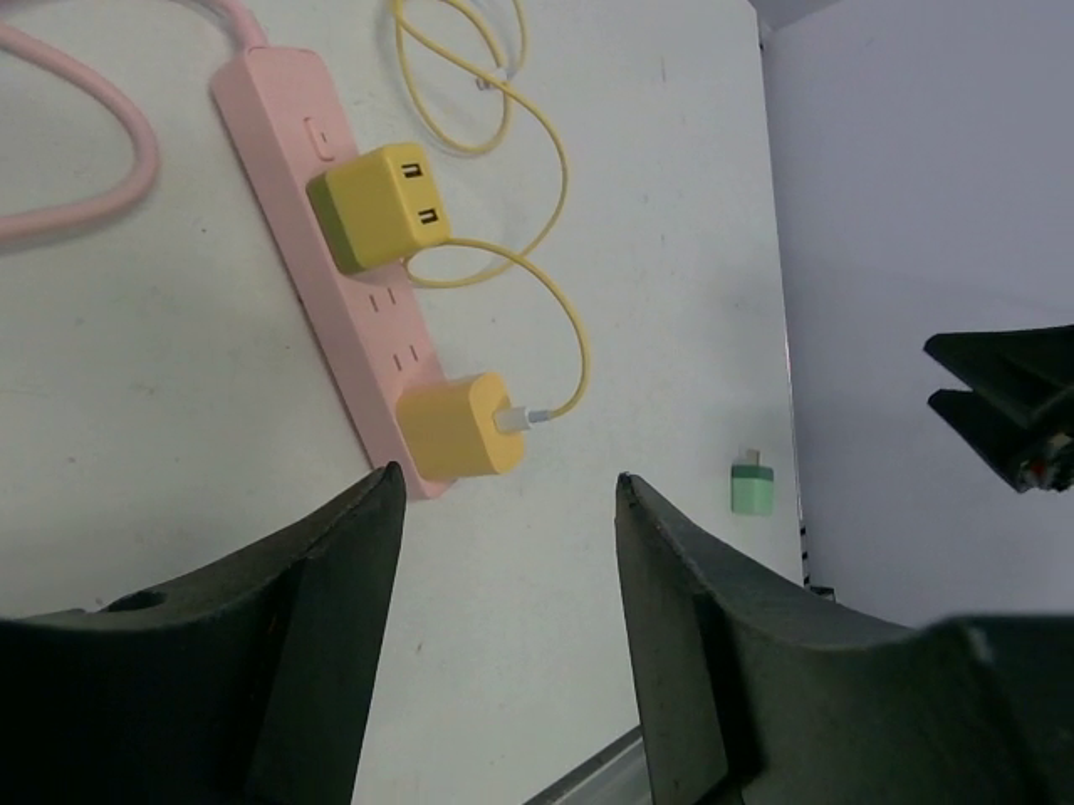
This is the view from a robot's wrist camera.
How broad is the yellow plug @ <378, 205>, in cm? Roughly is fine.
I'd put it at 5 cm.
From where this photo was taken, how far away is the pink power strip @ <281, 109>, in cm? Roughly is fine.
Somewhere near 26 cm.
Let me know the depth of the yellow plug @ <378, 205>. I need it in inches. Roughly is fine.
About 10 in.
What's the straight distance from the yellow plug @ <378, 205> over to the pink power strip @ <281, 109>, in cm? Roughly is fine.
Around 6 cm, point to point.
